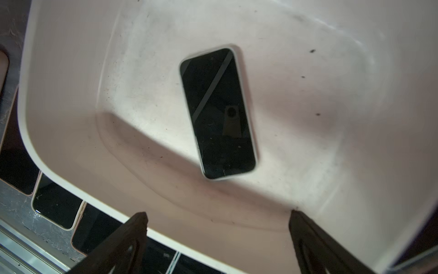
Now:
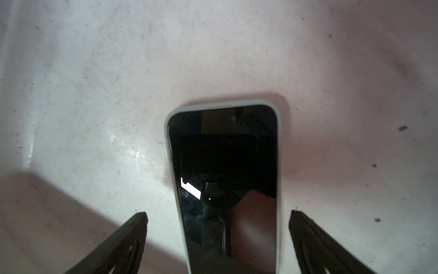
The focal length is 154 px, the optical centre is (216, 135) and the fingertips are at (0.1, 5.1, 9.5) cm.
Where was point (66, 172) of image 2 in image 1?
[129, 109]
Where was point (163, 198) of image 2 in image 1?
[180, 117]
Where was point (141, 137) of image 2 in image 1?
[167, 82]
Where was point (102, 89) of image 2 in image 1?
[147, 60]
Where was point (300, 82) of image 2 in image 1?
[245, 36]
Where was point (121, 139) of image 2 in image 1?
[157, 85]
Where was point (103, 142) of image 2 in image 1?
[148, 88]
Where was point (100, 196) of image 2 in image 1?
[146, 122]
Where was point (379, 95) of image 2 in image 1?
[290, 35]
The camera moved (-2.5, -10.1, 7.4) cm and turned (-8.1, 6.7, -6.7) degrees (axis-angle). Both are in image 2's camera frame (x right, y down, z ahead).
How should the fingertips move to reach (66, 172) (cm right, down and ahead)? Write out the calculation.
Match in image 1: (129, 109)
Lens distortion: small
Corrected for the turn = (129, 109) rotated by (8.1, -6.7, 6.7) degrees = (105, 70)
Shift in y = 70 - 172 = -102 px
Pixels from centre = 70 - 135 = -65 px
Depth = (focal length × move down - pixels from centre × move ahead) / shift = (154 × (-10.1) - (-65) × 7.4) / (-102) = (-1555.4 - (-481)) / (-102) = -1074.4 / (-102) = 10.5 cm
Right of the camera ≈ -10.3 cm
Down from the camera ≈ 2.4 cm
From the fingertips = (right, down, depth) - fingertips = (-10.3, 2.4, 10.5) - (0.1, 5.1, 9.5) = (-10.4, -2.7, 1.0) cm
Between the fingers? no
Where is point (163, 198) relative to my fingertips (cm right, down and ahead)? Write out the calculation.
Match in image 1: (180, 117)
Lens distortion: small
Corrected for the turn = (180, 117) rotated by (8.1, -6.7, 6.7) degrees = (163, 88)
Shift in y = 88 - 198 = -110 px
Pixels from centre = 88 - 135 = -47 px
Depth = (focal length × move down - pixels from centre × move ahead) / shift = (154 × (-10.1) - (-47) × 7.4) / (-110) = (-1555.4 - (-347.8)) / (-110) = -1207.6 / (-110) = 11.0 cm
Right of the camera ≈ -3.8 cm
Down from the camera ≈ 4.2 cm
From the fingertips = (right, down, depth) - fingertips = (-3.8, 4.2, 11.0) - (0.1, 5.1, 9.5) = (-3.9, -0.9, 1.5) cm
Between the fingers? no
